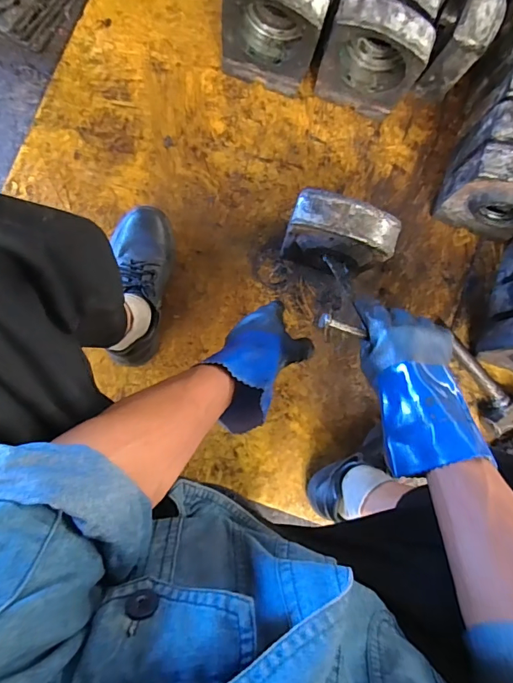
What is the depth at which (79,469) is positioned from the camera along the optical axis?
0.27 m

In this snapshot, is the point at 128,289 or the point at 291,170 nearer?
the point at 128,289

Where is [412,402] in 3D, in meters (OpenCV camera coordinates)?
(0.164, 0.064, 0.452)

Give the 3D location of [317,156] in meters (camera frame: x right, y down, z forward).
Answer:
(0.120, -0.362, 0.832)

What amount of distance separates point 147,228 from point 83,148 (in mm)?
203

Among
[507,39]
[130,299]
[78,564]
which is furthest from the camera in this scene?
[507,39]

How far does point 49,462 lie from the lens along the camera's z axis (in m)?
0.27

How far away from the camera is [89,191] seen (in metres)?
0.78

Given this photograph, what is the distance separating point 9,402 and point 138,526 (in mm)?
132

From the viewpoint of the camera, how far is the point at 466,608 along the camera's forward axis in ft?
1.21

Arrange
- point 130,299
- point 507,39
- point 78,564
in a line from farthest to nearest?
point 507,39, point 130,299, point 78,564

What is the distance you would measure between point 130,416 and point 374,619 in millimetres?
249

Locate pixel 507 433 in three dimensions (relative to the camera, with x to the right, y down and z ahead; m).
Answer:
(0.478, 0.174, 0.818)

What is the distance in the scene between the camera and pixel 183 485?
1.326 ft

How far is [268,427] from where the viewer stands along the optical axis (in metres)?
0.80

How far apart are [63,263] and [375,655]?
0.39 meters

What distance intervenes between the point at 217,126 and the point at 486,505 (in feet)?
2.47

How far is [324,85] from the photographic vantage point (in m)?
0.80

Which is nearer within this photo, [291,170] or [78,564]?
[78,564]

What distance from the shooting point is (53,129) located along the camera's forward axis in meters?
0.77

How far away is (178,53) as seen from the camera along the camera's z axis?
80.8 cm

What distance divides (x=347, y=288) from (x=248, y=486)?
15.90 inches
